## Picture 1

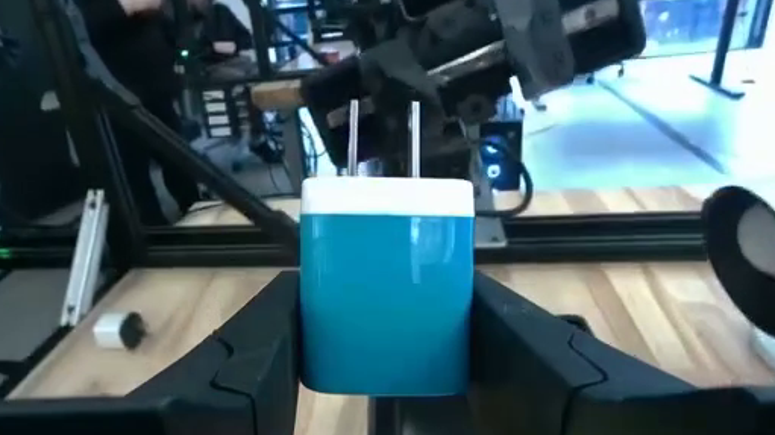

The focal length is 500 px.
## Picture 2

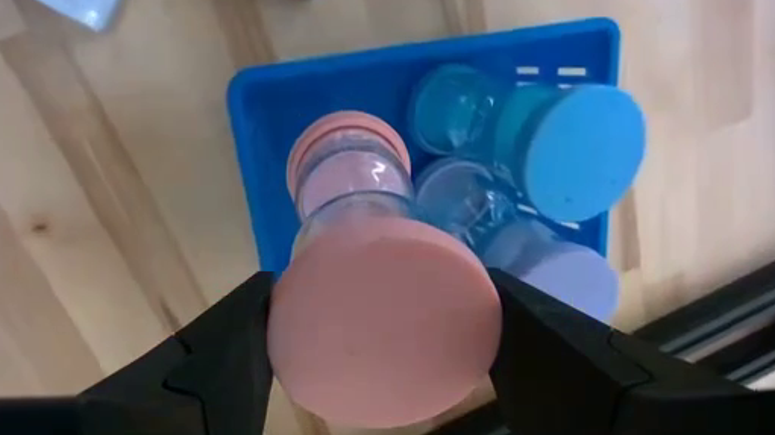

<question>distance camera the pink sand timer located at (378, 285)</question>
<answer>87 mm.</answer>
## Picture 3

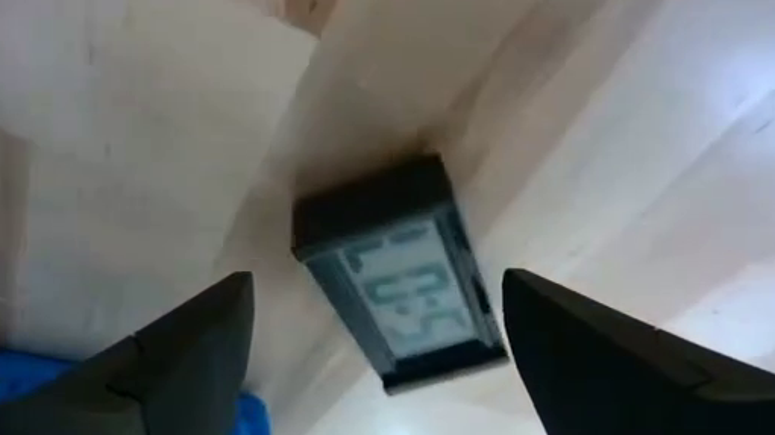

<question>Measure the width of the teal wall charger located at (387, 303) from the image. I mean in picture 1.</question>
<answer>31 mm.</answer>
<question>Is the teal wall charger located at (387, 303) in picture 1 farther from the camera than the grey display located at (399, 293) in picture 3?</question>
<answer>No.</answer>
